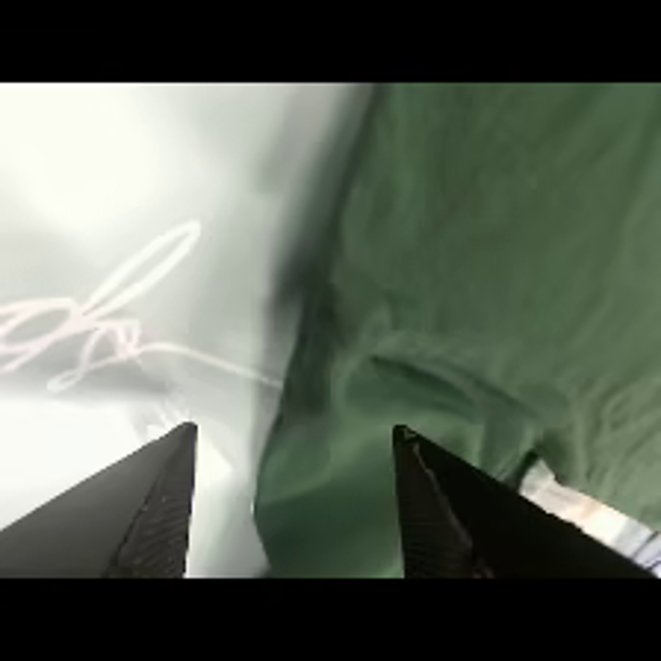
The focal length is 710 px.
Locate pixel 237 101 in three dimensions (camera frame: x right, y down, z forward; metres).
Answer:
(-0.014, -0.047, 0.138)

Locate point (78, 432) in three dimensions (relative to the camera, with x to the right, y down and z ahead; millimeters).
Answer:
(-53, 21, 164)

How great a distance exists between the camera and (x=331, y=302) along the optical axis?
0.19 meters

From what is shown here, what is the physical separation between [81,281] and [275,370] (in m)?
0.07

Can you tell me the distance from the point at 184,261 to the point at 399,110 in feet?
0.20

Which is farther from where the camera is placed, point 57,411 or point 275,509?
point 275,509

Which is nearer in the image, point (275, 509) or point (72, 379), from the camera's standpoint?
point (72, 379)

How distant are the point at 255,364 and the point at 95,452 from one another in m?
0.05

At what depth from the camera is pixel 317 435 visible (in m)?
0.22

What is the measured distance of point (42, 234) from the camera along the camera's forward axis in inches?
5.11

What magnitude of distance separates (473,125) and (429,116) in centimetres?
1.8

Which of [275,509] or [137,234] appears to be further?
[275,509]

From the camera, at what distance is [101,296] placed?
145mm

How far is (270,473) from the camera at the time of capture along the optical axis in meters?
0.22

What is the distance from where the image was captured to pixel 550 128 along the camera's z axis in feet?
0.67

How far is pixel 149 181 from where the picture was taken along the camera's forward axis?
0.447 ft

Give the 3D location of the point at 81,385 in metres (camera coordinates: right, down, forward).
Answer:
(-0.050, 0.009, 0.156)

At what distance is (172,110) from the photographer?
131 millimetres

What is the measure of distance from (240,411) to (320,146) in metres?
0.08

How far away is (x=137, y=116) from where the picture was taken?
0.13 metres

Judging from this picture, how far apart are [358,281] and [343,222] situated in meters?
0.02
